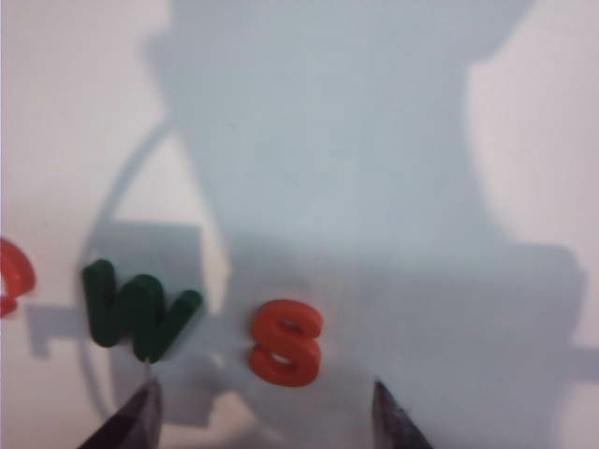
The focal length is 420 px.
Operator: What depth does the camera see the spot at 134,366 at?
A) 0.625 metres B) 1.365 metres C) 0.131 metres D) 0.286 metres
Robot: C
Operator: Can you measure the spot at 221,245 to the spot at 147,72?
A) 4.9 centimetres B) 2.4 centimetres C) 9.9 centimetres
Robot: A
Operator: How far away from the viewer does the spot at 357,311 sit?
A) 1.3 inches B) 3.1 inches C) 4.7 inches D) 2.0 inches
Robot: C
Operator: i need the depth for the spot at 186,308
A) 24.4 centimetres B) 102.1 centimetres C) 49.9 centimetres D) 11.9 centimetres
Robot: D
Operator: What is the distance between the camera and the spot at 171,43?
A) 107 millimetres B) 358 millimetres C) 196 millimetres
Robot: A
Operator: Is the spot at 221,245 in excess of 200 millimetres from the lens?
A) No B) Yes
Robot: A
